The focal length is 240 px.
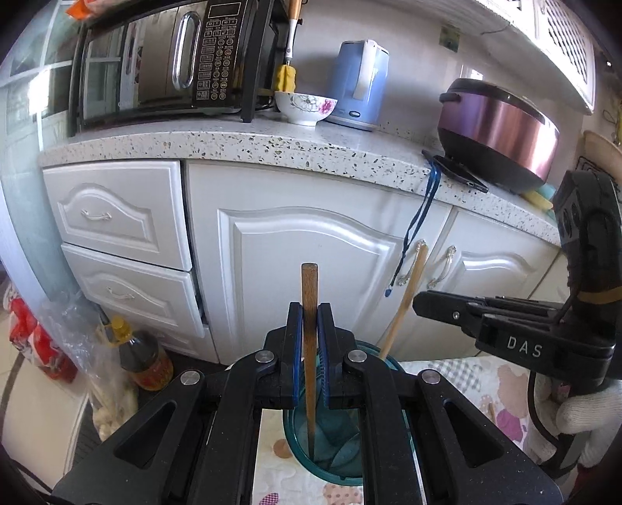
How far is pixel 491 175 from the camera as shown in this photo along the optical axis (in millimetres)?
395

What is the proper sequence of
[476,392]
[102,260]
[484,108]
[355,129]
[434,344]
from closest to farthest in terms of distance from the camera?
[476,392]
[484,108]
[102,260]
[355,129]
[434,344]

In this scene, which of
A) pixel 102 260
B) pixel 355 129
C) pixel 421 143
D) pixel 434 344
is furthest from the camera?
pixel 421 143

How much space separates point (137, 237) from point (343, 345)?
45.8cm

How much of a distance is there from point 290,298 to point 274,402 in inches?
16.51

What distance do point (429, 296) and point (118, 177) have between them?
470 millimetres

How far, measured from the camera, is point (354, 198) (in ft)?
1.131

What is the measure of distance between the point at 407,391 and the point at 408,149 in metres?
0.484

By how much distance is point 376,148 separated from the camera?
1.081 feet

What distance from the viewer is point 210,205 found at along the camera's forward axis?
0.363 m

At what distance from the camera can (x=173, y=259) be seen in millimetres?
407

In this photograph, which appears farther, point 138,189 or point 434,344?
point 434,344

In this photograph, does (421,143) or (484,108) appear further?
(421,143)

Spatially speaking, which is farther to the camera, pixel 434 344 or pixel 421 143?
pixel 421 143

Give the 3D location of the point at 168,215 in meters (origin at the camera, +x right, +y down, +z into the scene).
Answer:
(-0.232, -0.065, 0.349)

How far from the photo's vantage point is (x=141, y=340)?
517 millimetres

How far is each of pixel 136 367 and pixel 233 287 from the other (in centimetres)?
39.0

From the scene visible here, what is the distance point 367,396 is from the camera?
60mm

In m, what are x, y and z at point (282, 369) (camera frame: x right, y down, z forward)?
(-0.008, 0.039, 0.074)

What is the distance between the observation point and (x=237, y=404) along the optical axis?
5.5 centimetres

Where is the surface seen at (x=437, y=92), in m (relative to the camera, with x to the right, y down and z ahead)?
(0.433, -0.538, 0.575)

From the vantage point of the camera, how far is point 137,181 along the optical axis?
311 millimetres

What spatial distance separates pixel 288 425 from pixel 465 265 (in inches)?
17.69
